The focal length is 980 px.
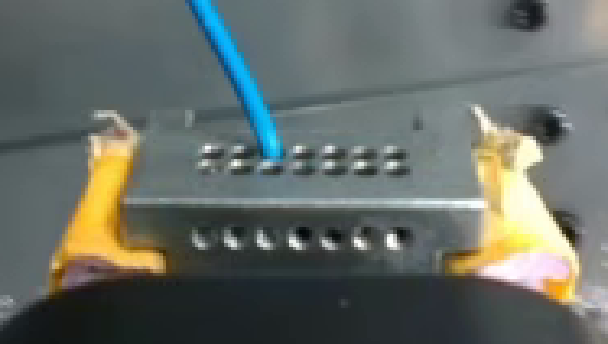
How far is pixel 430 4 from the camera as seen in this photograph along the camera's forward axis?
275 millimetres

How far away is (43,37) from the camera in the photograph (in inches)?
12.57

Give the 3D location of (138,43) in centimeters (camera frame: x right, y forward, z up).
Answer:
(-5.3, 30.9, 4.1)

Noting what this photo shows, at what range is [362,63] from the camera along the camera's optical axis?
287mm

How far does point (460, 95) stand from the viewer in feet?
0.919

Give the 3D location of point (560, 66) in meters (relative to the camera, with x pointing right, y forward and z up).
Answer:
(0.071, 0.269, 0.029)

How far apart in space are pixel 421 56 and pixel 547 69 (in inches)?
1.41

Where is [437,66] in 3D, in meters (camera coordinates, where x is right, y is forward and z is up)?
(0.038, 0.280, 0.030)

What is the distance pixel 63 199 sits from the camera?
334mm

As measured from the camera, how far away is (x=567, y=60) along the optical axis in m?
0.268

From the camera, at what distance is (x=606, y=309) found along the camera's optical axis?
28.4 centimetres

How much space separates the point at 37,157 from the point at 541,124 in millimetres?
168

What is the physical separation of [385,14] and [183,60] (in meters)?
0.067

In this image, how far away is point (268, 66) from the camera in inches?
11.67

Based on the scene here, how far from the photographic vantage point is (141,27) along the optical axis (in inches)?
12.08

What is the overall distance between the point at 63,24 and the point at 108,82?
0.024 meters

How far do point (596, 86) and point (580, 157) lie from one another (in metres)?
0.021
